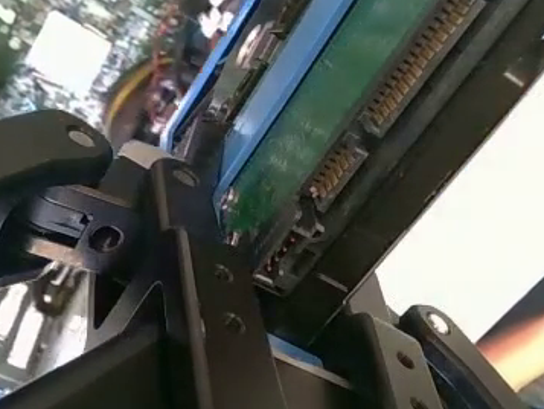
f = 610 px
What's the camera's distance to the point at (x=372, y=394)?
Its depth is about 95 mm.
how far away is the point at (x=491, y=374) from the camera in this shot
Its depth is about 116 mm.
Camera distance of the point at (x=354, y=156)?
The point at (x=354, y=156) sits about 103 mm away.
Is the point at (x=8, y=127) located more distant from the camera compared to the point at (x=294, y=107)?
no
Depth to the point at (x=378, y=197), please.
Around 104 mm.
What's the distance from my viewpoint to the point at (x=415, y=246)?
Depth: 563 mm.
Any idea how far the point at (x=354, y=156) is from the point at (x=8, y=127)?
Around 60 mm, point to point.
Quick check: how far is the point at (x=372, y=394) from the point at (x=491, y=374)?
Around 33 mm, point to point.
